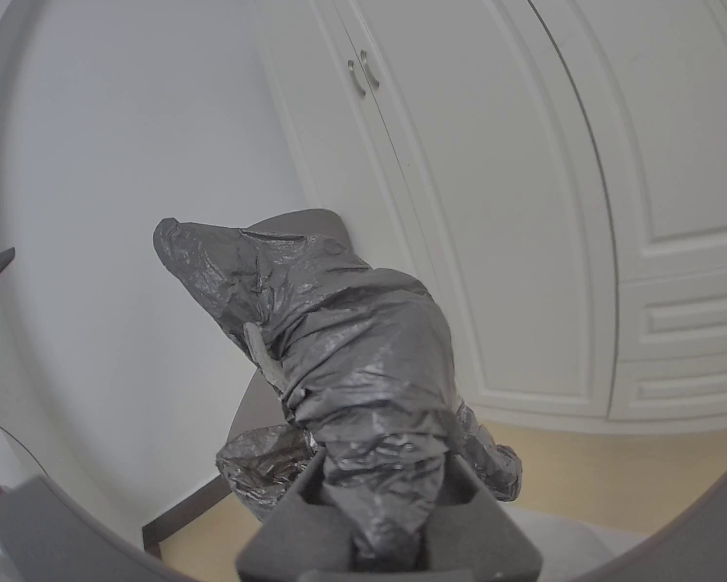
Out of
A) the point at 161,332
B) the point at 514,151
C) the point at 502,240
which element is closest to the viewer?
the point at 514,151

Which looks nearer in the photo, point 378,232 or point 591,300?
point 591,300

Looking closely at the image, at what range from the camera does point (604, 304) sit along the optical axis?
0.367 m

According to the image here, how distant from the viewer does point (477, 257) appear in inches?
20.52

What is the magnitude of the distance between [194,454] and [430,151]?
117.0cm

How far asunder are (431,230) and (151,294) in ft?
2.664

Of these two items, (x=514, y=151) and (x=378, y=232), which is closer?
(x=514, y=151)

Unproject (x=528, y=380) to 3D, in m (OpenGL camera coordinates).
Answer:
(0.418, -0.234, -0.551)

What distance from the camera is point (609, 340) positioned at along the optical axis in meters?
0.379

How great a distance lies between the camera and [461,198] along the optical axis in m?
0.490

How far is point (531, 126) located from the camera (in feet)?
1.104

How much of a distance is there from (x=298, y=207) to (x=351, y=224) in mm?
398

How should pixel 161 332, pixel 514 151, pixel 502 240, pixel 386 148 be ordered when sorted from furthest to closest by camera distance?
pixel 161 332 → pixel 386 148 → pixel 502 240 → pixel 514 151

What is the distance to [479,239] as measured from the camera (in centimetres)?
50.0

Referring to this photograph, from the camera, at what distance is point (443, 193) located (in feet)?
1.679

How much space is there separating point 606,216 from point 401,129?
45.5 cm

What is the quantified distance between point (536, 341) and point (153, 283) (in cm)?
103.9

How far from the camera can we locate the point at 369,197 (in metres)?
0.648

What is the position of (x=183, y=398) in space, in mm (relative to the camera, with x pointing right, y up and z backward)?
(-604, -361, -709)

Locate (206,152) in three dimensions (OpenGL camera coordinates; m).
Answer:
(-0.609, 0.518, -0.802)

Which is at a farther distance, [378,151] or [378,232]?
[378,232]

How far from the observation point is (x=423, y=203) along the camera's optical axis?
0.554 m

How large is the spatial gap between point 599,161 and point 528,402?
0.604m
